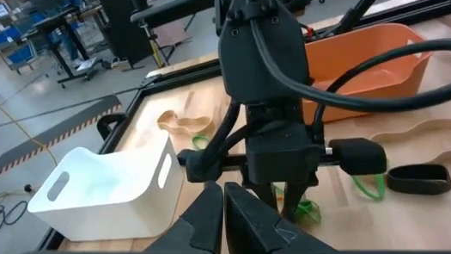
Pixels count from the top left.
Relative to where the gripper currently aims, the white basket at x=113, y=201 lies 10.8 cm left and 11.8 cm down.
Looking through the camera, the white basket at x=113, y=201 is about 32.4 cm away.
